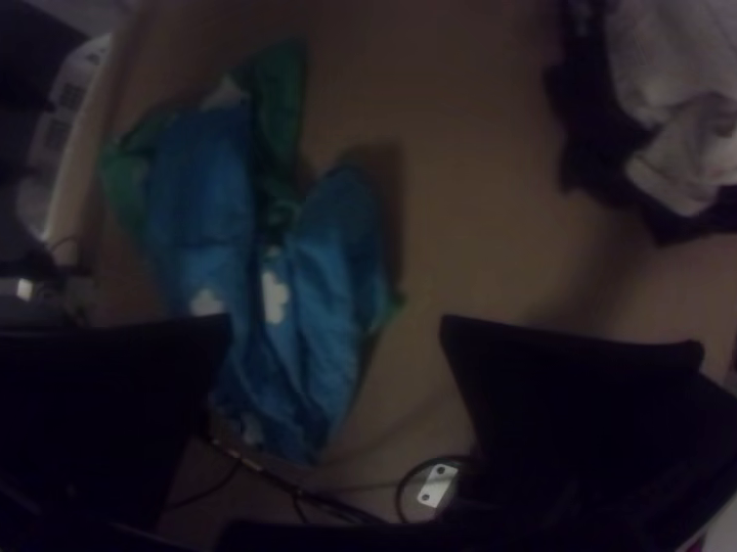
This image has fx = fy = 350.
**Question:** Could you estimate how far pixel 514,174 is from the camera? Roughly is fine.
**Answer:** 30 centimetres

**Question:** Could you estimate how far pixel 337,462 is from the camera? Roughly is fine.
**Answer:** 35 centimetres

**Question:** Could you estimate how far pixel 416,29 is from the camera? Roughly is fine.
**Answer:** 33 centimetres

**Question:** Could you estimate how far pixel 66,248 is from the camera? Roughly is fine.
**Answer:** 54 centimetres

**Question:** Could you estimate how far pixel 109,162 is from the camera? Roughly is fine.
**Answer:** 40 centimetres

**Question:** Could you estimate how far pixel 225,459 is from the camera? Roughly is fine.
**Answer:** 39 centimetres

